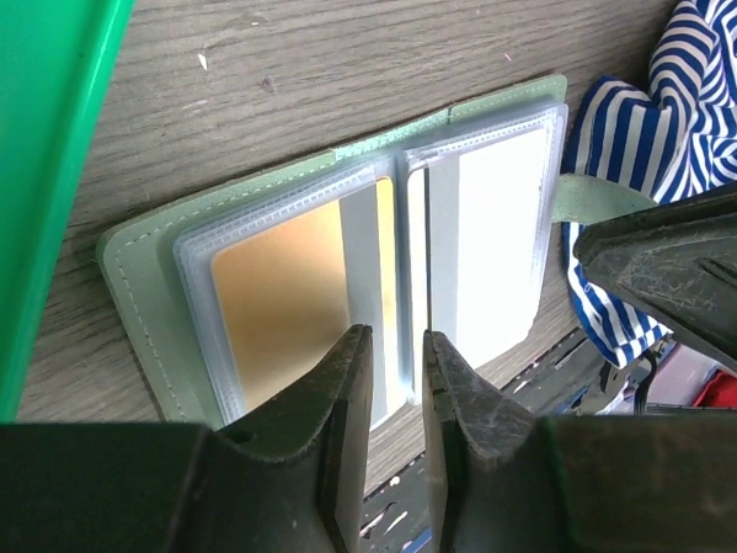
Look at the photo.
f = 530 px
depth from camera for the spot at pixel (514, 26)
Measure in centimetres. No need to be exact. Around 16 cm.
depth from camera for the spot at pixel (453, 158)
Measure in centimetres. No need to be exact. Around 15 cm.
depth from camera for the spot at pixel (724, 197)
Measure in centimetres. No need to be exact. Around 17 cm.
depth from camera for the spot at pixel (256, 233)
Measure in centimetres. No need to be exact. Around 12 cm.
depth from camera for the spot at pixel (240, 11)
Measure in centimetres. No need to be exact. Around 11 cm.
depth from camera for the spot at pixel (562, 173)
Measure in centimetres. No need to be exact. Around 21 cm.
